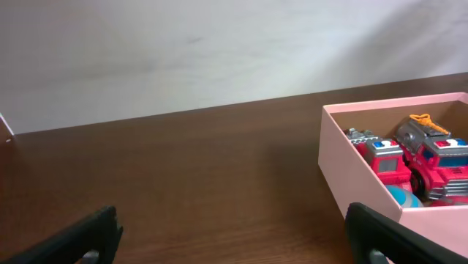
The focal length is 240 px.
sideways alignment to the blue ball seen at column 408, row 201 - Right by 19 cm
gripper-frame offset to the box seen at column 439, row 223 - Right by 15 cm, then down by 6 cm, then forward by 6 cm
L/R offset from the gripper to the toy fire truck seen at column 381, row 151 - Right by 17 cm
the toy fire truck seen at column 381, row 151 depth along approach from the jaw tips - 16 cm
